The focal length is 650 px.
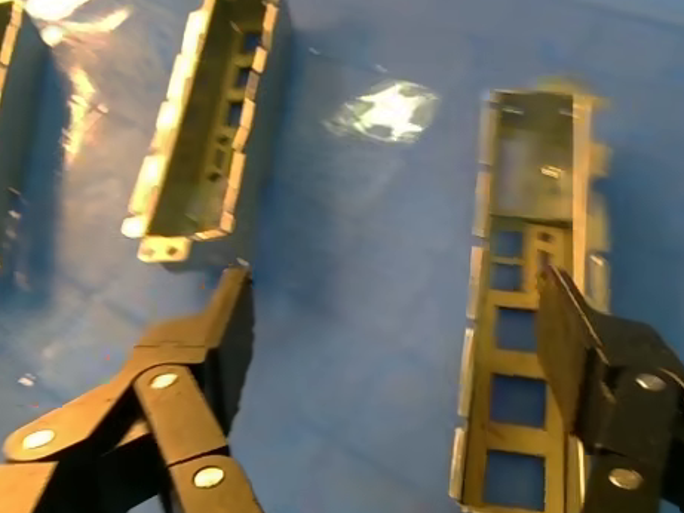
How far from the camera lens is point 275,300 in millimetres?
198

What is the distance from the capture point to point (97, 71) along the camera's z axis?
10.59 inches

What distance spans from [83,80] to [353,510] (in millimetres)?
203

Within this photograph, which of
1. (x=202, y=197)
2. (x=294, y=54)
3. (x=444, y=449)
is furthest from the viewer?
(x=294, y=54)

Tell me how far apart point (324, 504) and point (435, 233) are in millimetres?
87

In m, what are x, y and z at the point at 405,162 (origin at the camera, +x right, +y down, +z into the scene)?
(0.022, -0.032, 0.218)

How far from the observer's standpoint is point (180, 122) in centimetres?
21.3

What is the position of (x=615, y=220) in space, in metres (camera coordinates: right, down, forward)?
(0.083, -0.011, 0.193)

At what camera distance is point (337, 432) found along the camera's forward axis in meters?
0.17

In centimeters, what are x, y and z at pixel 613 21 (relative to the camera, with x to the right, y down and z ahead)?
(10.0, -8.7, 23.6)

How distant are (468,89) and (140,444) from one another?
174mm

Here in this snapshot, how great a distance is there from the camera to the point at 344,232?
20.7 centimetres

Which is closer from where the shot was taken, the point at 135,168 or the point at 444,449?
the point at 444,449

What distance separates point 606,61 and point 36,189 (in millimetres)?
209

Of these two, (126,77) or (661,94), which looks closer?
(661,94)

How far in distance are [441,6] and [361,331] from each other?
0.14 metres

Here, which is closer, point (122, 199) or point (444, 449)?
point (444, 449)

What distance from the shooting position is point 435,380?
0.18 metres

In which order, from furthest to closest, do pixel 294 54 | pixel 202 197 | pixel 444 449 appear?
1. pixel 294 54
2. pixel 202 197
3. pixel 444 449

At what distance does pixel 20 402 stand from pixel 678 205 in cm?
20.4

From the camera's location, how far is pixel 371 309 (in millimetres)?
191

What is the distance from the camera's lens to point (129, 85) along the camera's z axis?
0.857ft

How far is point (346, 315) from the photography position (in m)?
0.19
